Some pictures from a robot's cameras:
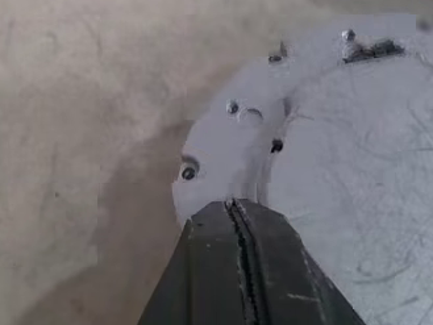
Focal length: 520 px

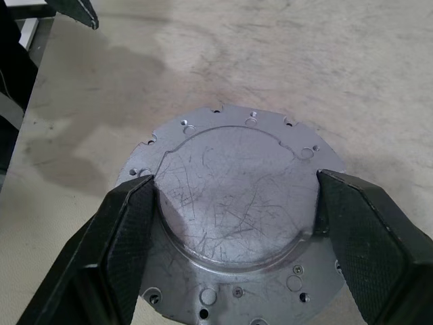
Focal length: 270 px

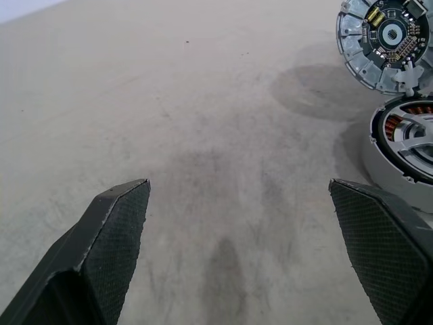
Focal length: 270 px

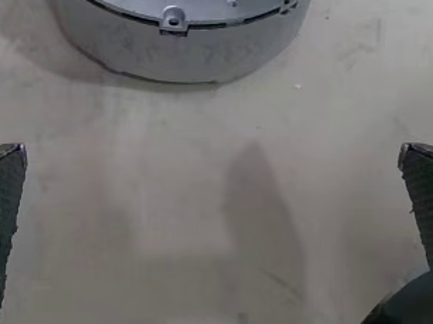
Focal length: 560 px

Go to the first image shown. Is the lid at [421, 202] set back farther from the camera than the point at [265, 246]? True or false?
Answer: True.
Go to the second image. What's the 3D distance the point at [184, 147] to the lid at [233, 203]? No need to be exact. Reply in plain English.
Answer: Straight-line distance, the point at [184, 147] to the lid at [233, 203]: 30 mm.
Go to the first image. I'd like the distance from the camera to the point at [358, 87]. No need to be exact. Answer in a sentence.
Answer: The point at [358, 87] lies at roughly 114 mm from the camera.
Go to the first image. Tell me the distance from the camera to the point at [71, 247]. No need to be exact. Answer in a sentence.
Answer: From the lens, the point at [71, 247] is about 124 mm away.
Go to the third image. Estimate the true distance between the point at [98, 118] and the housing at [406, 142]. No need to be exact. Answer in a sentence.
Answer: The distance of the point at [98, 118] from the housing at [406, 142] is about 264 mm.
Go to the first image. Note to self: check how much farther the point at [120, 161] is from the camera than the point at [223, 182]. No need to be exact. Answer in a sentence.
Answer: The point at [120, 161] is more remote from the camera than the point at [223, 182] by 32 mm.
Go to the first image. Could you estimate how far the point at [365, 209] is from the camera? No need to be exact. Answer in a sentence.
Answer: From the lens, the point at [365, 209] is about 100 mm away.
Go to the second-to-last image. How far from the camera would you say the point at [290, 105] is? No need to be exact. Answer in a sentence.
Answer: The camera is separated from the point at [290, 105] by 239 mm.
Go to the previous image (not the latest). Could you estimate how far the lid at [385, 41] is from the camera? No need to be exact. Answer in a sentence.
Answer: The z-distance from the camera to the lid at [385, 41] is 192 mm.
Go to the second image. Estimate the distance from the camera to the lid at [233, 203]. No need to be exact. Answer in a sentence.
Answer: The lid at [233, 203] sits 92 mm from the camera.
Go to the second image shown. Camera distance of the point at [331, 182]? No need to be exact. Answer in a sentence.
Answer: Relative to the camera, the point at [331, 182] sits at a depth of 91 mm.
